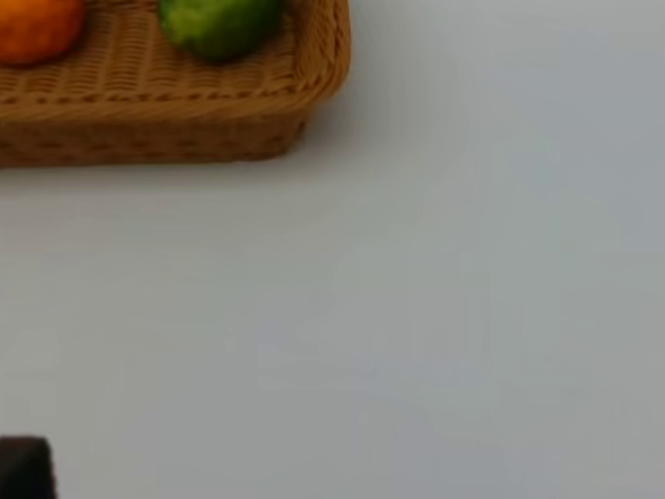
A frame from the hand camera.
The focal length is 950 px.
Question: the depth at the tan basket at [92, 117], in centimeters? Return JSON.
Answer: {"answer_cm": 48.5}

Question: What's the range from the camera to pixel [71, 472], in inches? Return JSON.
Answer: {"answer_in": 16.5}

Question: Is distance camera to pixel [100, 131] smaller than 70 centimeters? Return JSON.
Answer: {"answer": true}

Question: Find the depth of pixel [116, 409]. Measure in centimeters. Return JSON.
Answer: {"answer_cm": 44.1}

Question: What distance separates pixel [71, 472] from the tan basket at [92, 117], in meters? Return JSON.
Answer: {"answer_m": 0.176}

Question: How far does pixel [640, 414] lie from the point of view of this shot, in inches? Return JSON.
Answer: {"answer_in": 16.9}

